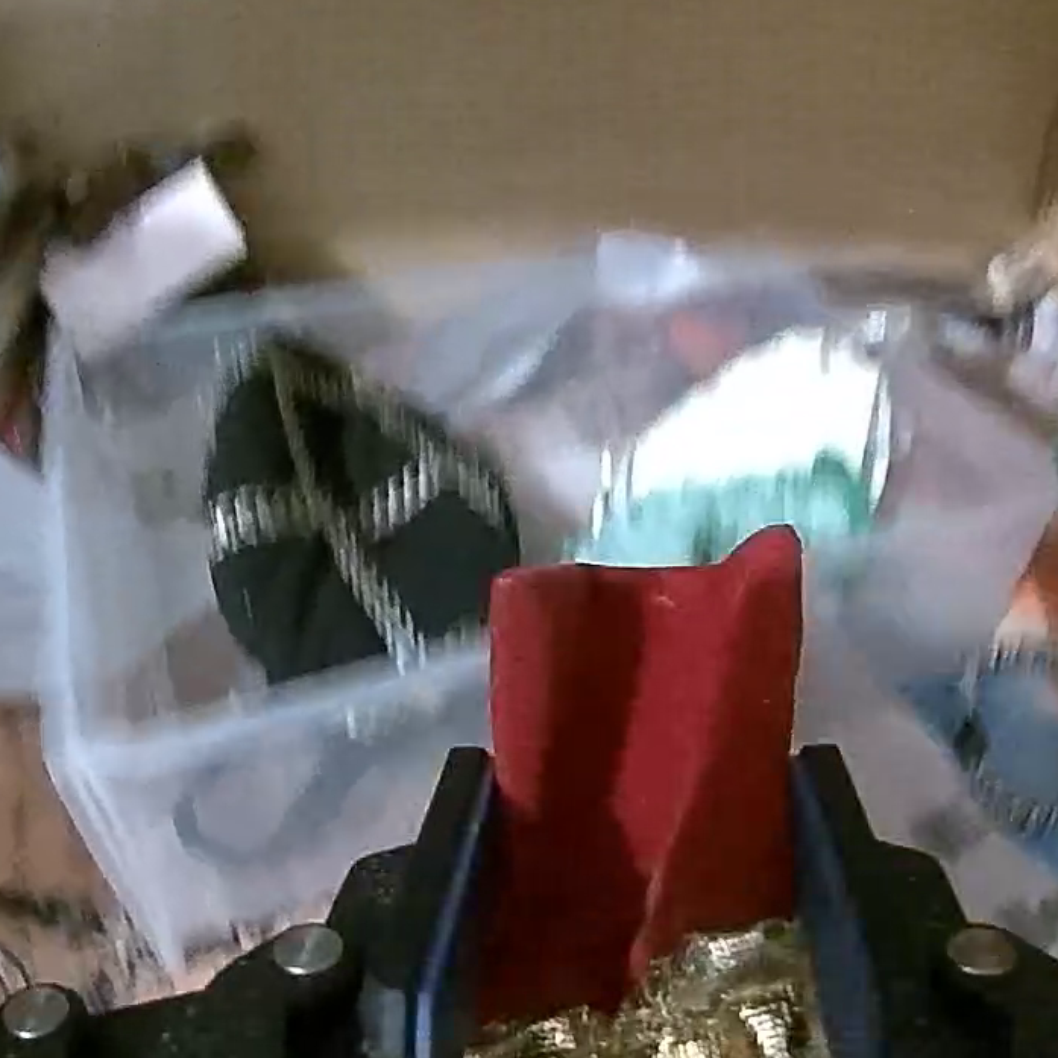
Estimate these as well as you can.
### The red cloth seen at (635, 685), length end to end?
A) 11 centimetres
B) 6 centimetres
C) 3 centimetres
B) 6 centimetres

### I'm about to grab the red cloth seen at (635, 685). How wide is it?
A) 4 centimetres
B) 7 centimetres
A) 4 centimetres

